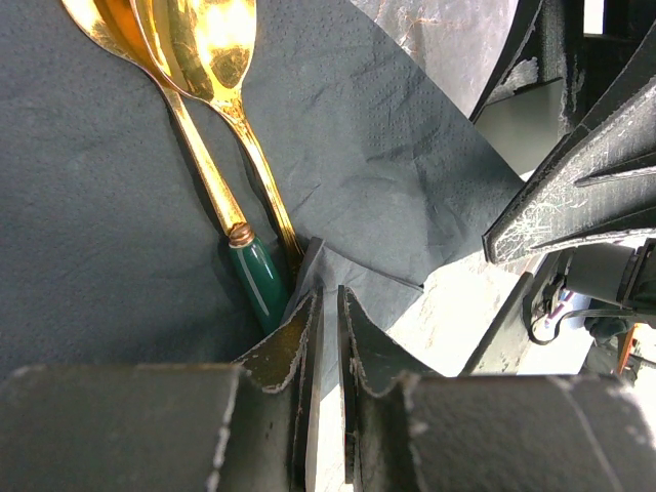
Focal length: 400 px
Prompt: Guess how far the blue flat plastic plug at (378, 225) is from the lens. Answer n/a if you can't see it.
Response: n/a

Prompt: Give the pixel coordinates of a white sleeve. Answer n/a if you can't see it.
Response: n/a

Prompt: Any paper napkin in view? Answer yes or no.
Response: Yes.

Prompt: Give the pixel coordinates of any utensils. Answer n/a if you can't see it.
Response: (210, 62)

